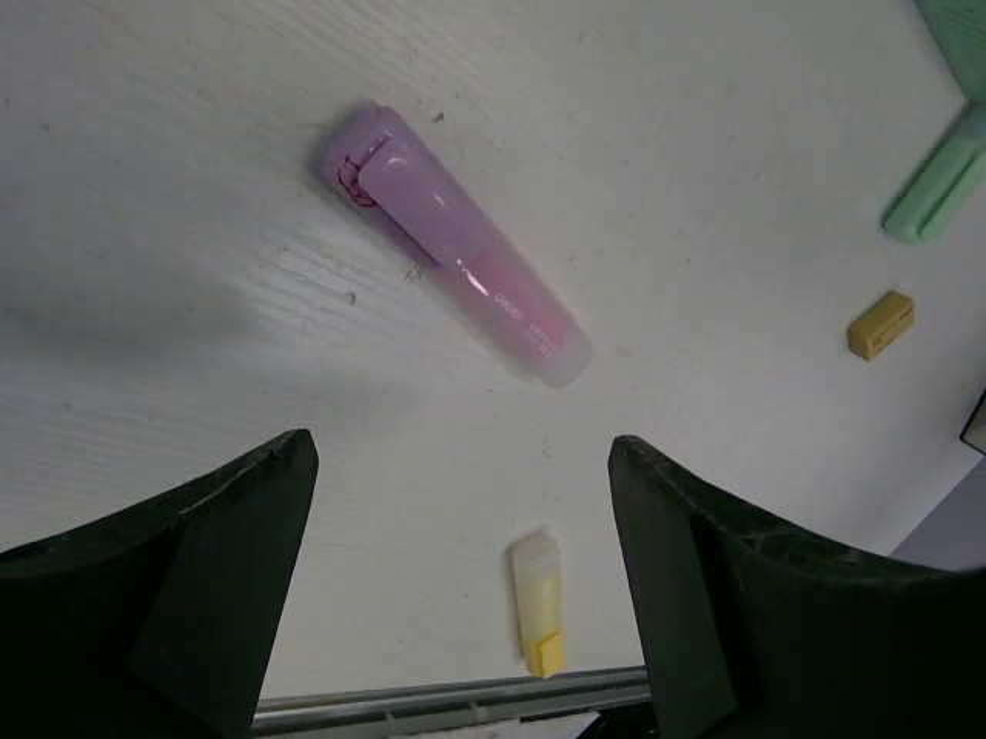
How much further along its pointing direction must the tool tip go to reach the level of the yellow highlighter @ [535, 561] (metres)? 0.032 metres
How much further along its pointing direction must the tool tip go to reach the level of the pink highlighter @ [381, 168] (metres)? 0.047 metres
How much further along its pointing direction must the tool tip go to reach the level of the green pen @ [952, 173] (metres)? 0.153 metres
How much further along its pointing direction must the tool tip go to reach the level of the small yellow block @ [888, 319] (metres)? 0.140 metres
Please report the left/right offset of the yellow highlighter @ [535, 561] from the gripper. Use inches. Right: 1.2 inches
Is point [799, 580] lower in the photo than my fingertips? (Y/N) Y
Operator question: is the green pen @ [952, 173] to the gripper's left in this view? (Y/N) N
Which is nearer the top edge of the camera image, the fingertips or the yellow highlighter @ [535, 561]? The fingertips
